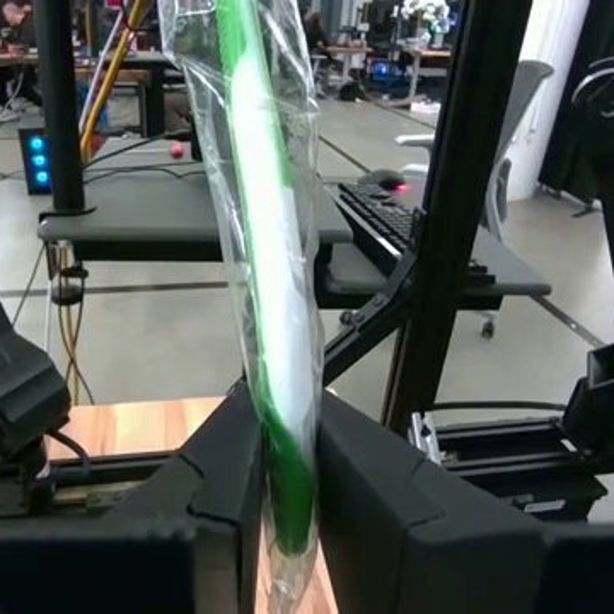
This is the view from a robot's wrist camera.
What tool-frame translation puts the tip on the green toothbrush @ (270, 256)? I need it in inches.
left by 0.1 inches, up by 1.3 inches, back by 0.2 inches
